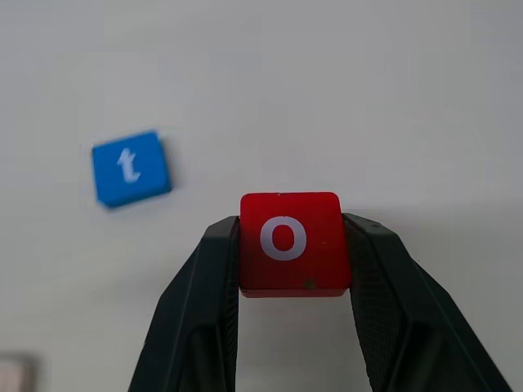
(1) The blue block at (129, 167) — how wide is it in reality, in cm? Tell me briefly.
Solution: Probably around 3.2cm.
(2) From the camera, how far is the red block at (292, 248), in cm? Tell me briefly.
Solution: Approximately 8.9cm.
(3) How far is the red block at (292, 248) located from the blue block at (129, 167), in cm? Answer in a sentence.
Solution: I'd say 9.2cm.
